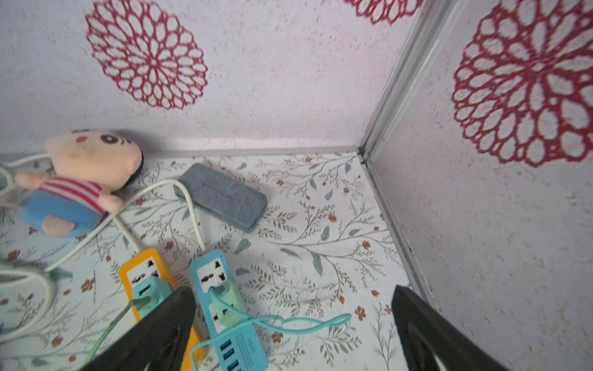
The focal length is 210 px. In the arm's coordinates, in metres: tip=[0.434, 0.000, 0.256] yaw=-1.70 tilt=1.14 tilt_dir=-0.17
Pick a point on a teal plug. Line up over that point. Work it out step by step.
Teal plug: pixel (155, 289)
Where the gripper would land: (278, 339)
Offset right in the picture: about -0.147 m
Offset up in the picture: about 0.037 m
Picture right, in the arm's axes = (cos(yaw), sin(yaw)) = (cos(-1.70), sin(-1.70)) = (-0.129, -0.992)
Picture up, in the arm's axes = (-sin(yaw), cos(yaw)) = (0.992, -0.129)
Move = offset right * picture right + offset up * picture up = -0.147 * (-0.129, -0.992) + 0.037 * (0.992, -0.129) = (0.056, 0.141) m
Goal = tip + move = (0.434, 0.000) + (0.056, 0.141) = (0.490, 0.141) m
Length of the move = sqrt(0.056^2 + 0.141^2) = 0.152 m
Lined up before the move (within 0.02 m)? 0.152 >= 0.02, so no
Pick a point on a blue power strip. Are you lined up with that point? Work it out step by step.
Blue power strip: pixel (239, 349)
Where the gripper would land: (278, 339)
Offset right in the picture: about -0.048 m
Offset up in the picture: about -0.012 m
Picture right, in the arm's axes = (cos(yaw), sin(yaw)) = (cos(-1.70), sin(-1.70)) = (-0.129, -0.992)
Picture up, in the arm's axes = (-sin(yaw), cos(yaw)) = (0.992, -0.129)
Move = offset right * picture right + offset up * picture up = -0.048 * (-0.129, -0.992) + (-0.012) * (0.992, -0.129) = (-0.006, 0.049) m
Goal = tip + move = (0.434, 0.000) + (-0.006, 0.049) = (0.428, 0.049) m
Length of the move = sqrt((-0.006)^2 + 0.049^2) = 0.049 m
Lined up (within 0.02 m)? 0.049 >= 0.02, so no
